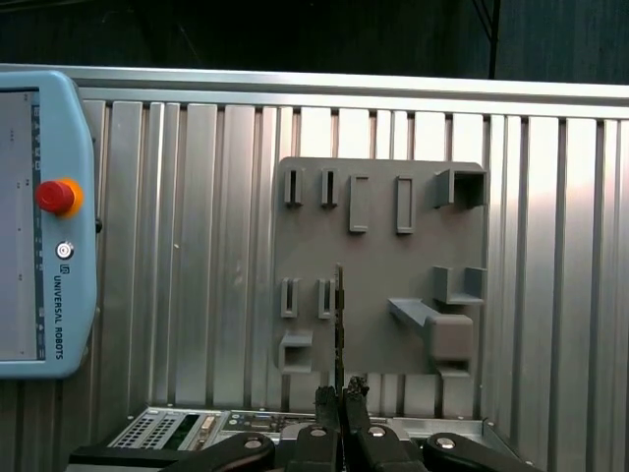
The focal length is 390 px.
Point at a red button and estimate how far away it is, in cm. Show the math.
Position in the image: (53, 196)
Edges: (55, 181), (55, 213)
Apparent size = 213 - 181 = 32 px
Physical size ~ 2.9 cm
Distance from the camera = focal length * physical size / apparent size = 390 * 2.9 / 32 = 35.3 cm
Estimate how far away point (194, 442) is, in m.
0.324
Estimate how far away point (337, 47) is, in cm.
123.0
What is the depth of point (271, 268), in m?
0.401
